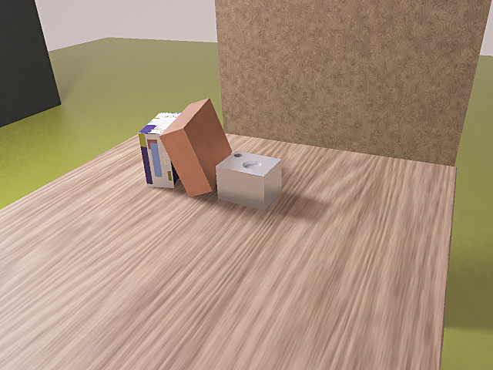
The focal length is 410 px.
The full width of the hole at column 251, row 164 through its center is 26 millimetres.
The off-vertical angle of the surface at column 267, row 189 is 0 degrees.
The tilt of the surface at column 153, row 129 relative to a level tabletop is 1 degree.
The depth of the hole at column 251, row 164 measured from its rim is 5 millimetres.
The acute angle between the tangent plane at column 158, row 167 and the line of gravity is 0 degrees.
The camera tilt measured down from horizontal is 29 degrees.
